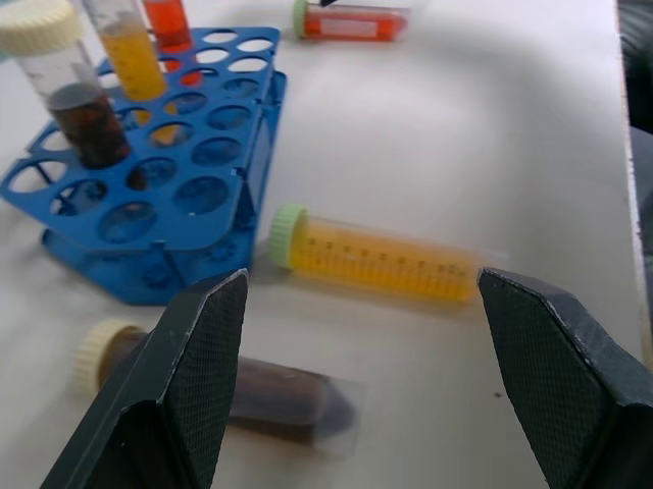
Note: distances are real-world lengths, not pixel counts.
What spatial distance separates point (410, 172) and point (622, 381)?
218 mm

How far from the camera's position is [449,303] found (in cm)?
20.2

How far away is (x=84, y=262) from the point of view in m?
0.225

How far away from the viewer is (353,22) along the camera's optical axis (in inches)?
15.64

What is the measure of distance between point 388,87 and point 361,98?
0.091 ft

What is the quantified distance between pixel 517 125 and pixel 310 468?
0.268 meters

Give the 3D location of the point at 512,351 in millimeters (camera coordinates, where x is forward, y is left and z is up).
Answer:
(86, -40, -23)

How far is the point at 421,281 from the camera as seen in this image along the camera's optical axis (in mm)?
196

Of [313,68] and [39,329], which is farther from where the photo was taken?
[313,68]

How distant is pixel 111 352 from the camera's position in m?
0.164

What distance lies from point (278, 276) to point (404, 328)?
7.2cm

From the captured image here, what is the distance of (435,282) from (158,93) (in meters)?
0.214

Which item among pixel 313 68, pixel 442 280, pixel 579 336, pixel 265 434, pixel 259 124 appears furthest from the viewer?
pixel 313 68

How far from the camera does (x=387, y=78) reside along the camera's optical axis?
1.136 ft

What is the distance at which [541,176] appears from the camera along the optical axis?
0.259m

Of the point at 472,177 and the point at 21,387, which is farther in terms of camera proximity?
the point at 472,177

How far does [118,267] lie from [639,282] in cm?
27.5

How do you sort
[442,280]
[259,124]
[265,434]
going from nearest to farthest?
[265,434]
[442,280]
[259,124]

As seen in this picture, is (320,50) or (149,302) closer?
(149,302)

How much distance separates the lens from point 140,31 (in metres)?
0.240

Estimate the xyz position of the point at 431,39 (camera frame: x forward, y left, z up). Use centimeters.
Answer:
(39.2, -10.3, 20.1)

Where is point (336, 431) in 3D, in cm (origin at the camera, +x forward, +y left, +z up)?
(15.3, -0.4, -7.2)

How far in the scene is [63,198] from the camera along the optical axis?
0.209 m
